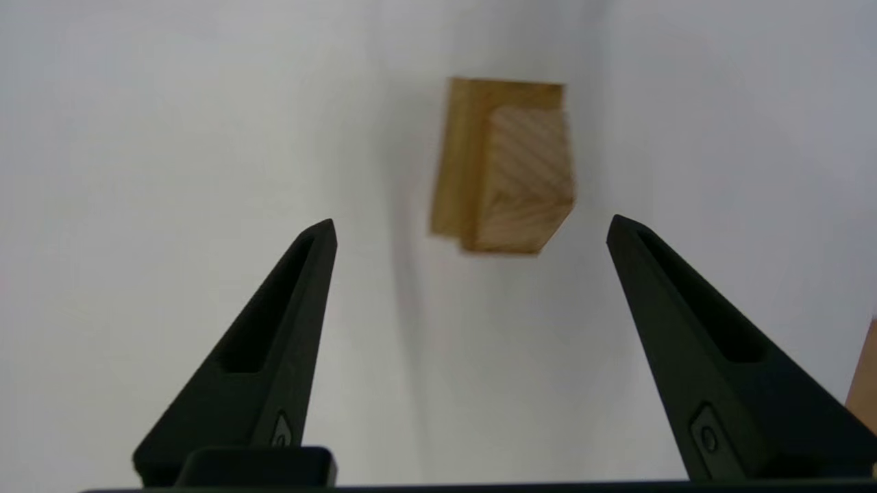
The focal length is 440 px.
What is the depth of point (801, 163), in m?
0.192
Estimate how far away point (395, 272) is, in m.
0.213
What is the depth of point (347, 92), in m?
0.183
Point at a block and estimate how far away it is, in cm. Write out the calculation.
Position in the image: (503, 199)
Endpoints: (500, 252), (511, 81)
Span in the image = √((511 − 500)² + (252 − 81)²) = 171 px
Actual span ≈ 5.7 cm
Depth = focal length × actual span ÷ span in the image = 440 × 5.7 ÷ 171 = 14.7 cm
